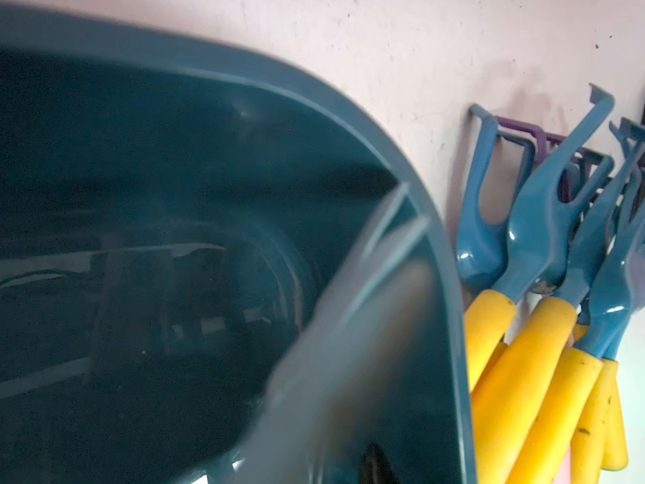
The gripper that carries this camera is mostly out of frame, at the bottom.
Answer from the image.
The TCP must translate sideways to align with the yellow handle seen at [542, 453], by one hundred eleven millimetres to the right.
Moving straight along its axis, the tool tip reaches the level of the yellow handle seen at [542, 453] after forty-five millimetres.
